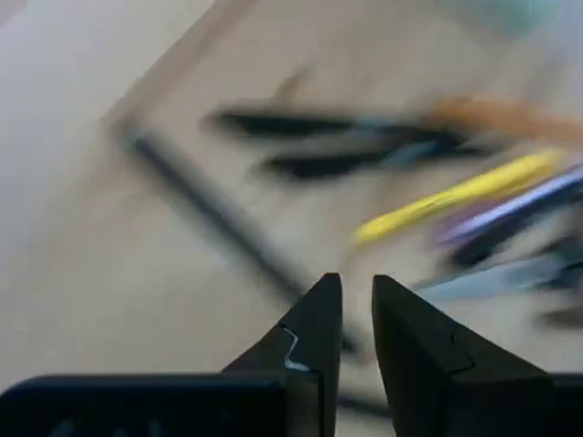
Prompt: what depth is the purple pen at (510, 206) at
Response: 21.9 centimetres.

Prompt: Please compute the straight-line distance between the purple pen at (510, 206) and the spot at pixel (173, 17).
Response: I get 20.0 centimetres.

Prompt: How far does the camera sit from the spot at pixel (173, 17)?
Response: The camera is 17.2 centimetres from the spot at pixel (173, 17).

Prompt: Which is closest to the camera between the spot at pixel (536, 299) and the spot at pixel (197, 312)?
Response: The spot at pixel (197, 312) is closer.

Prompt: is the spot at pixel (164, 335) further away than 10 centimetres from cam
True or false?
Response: True

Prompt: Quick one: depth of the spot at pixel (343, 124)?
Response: It's roughly 19.1 centimetres from the lens.

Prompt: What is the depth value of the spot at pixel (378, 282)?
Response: It's roughly 10.0 centimetres from the lens.

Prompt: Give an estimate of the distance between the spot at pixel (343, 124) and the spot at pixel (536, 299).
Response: roughly 15.4 centimetres

